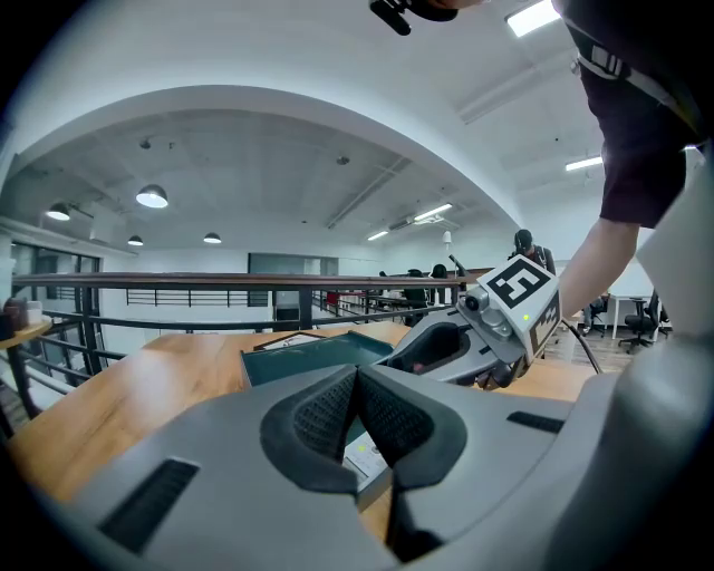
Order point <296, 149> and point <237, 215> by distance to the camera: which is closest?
Point <296, 149>
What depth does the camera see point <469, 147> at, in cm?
Roughly 203 cm
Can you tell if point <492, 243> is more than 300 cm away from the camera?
Yes
